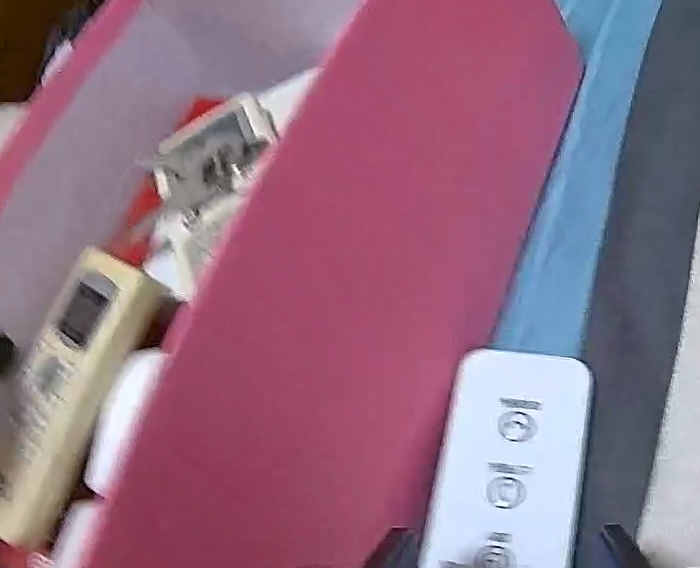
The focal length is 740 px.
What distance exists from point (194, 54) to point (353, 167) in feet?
0.73

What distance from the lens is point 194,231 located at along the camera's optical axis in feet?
0.96

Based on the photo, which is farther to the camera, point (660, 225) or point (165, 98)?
point (165, 98)

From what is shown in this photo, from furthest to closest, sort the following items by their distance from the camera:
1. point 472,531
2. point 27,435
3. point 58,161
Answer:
point 58,161, point 27,435, point 472,531

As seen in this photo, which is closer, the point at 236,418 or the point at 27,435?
the point at 236,418

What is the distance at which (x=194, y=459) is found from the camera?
0.14 metres

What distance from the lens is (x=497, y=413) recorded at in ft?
0.67

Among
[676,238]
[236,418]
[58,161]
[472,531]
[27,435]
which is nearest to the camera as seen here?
[236,418]

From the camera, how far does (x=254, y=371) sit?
6.25 inches

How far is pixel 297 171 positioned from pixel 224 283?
3.2cm

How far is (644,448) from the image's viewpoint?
0.19 m

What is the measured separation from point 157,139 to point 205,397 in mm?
237

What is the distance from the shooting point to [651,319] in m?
0.21

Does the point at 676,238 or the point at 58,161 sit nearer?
the point at 676,238

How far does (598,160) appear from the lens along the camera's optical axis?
0.26 meters

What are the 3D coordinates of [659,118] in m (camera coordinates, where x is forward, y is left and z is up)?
(0.261, -0.114, 0.066)

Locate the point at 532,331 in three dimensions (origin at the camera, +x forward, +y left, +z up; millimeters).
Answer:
(229, -57, -15)

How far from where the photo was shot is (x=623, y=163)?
255 millimetres

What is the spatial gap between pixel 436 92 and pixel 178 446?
0.396ft

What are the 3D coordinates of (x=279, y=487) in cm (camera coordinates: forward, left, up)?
(16.3, 1.7, -4.5)

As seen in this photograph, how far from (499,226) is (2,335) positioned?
0.21m

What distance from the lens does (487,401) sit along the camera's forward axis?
20.6cm

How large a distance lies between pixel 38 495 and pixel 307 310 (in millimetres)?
160
